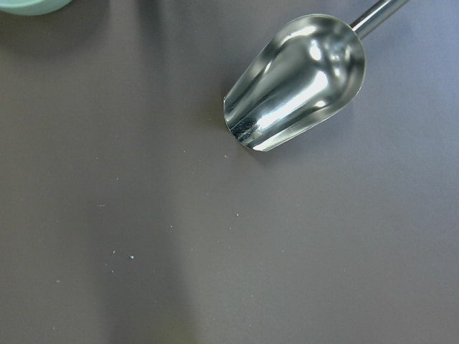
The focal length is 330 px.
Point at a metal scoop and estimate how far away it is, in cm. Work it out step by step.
Position in the image: (295, 82)
Edges: (279, 32), (353, 97)
Size in pixels = √((353 - 279)² + (97 - 32)²) = 98 px
Actual size ≈ 9.6 cm
Distance from the camera = focal length × actual size / size in pixels = 330 × 9.6 / 98 = 32.3 cm
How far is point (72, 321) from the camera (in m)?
0.342
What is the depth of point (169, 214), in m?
0.348
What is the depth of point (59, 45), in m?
0.348
